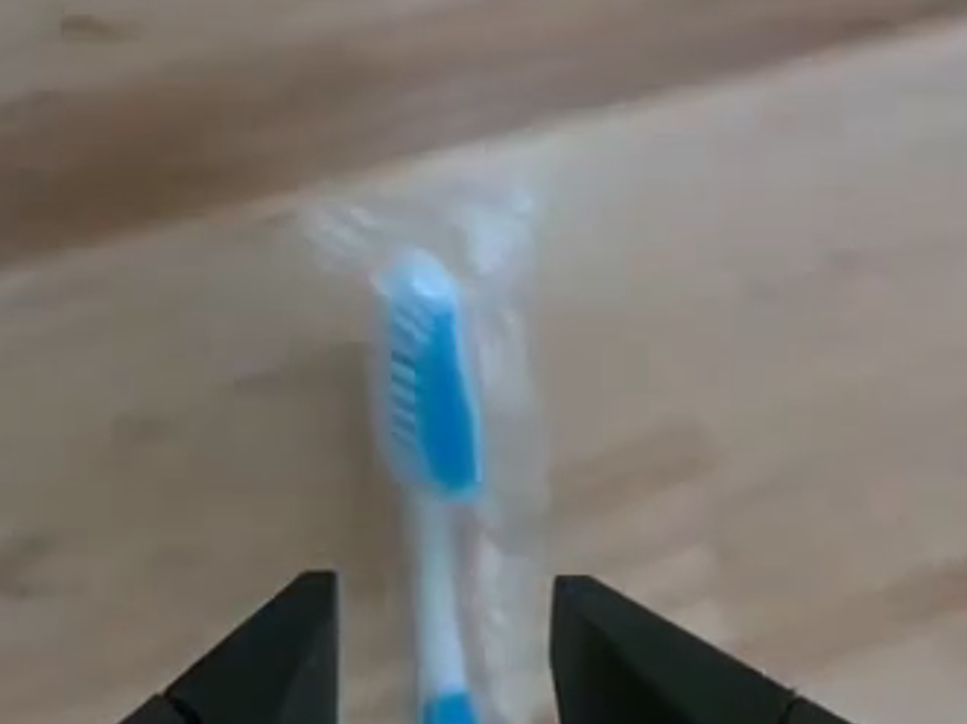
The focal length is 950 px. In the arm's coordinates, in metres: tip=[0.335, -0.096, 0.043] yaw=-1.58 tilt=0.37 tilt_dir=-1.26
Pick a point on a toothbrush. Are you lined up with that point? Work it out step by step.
Toothbrush: pixel (425, 392)
Where the gripper would land: (350, 543)
Gap right in the picture ≈ 0.010 m
Gap up in the picture ≈ 0.022 m
Picture right, in the arm's axes = (cos(yaw), sin(yaw)) = (cos(-1.58), sin(-1.58)) = (-0.009, -1.000)
Picture up, in the arm's axes = (-sin(yaw), cos(yaw)) = (1.000, -0.009)
Move = gap right × picture right + gap up × picture up = 0.010 × (-0.009, -1.000) + 0.022 × (1.000, -0.009) = (0.022, -0.010) m
New position = tip + move = (0.335, -0.096) + (0.022, -0.010) = (0.357, -0.106) m
Distance to move = √(0.022² + (-0.010)²) = 0.024 m
Lined up (within 0.02 m)? 0.024 ≥ 0.02, so no
